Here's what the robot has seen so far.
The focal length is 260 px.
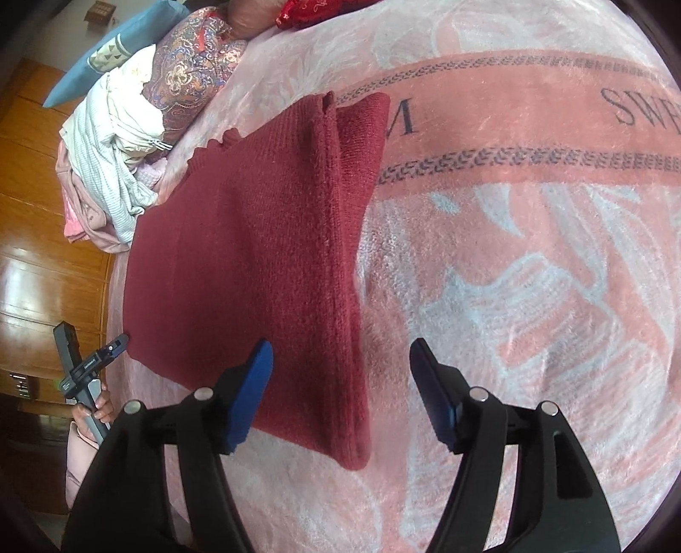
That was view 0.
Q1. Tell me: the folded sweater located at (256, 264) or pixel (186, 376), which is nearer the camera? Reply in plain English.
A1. In the depth comparison of the folded sweater located at (256, 264) and pixel (186, 376), the closer one is the folded sweater located at (256, 264).

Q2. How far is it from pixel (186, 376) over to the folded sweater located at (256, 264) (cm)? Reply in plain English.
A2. The 3D distance between pixel (186, 376) and the folded sweater located at (256, 264) comes to 15.3cm.

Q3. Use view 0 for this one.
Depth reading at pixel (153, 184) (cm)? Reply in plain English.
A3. The estimated depth of pixel (153, 184) from the camera is 51.2cm.

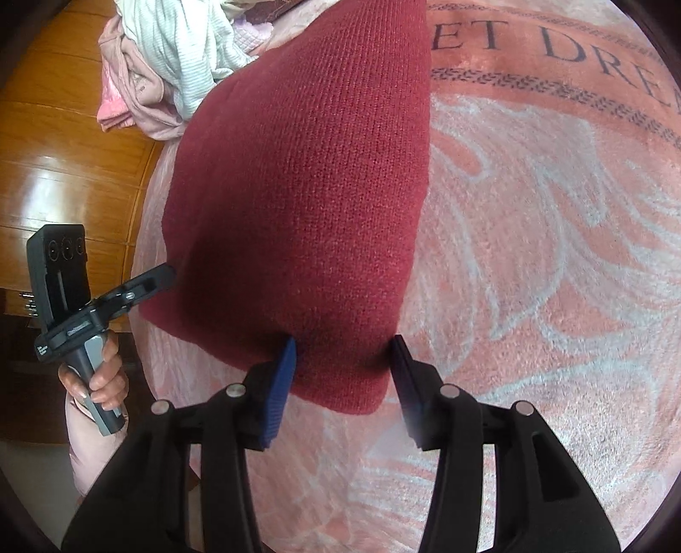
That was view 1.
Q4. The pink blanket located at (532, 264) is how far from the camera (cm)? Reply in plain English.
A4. Seen from the camera, the pink blanket located at (532, 264) lies at a depth of 10.0cm.

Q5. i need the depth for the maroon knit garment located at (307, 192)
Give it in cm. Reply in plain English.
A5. The distance from the camera to the maroon knit garment located at (307, 192) is 10.9cm.

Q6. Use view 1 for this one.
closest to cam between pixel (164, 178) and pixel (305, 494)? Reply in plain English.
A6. Between pixel (164, 178) and pixel (305, 494), the one closer to the camera is pixel (305, 494).

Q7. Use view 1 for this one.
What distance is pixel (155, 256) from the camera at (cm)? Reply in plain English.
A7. The camera sees pixel (155, 256) at a depth of 40.8cm.

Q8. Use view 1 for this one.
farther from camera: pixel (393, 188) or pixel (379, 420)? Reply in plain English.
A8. Between pixel (393, 188) and pixel (379, 420), the one lying at greater depth is pixel (379, 420).

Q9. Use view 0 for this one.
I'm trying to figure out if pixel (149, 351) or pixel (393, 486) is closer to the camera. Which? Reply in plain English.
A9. Of the two, pixel (149, 351) and pixel (393, 486), the one nearest the camera is pixel (393, 486).

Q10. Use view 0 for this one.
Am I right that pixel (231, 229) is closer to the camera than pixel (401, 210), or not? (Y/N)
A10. N

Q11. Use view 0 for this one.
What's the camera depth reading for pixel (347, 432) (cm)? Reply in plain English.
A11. Pixel (347, 432) sits 12.0cm from the camera.

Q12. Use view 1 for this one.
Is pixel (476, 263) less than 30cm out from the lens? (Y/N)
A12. Y

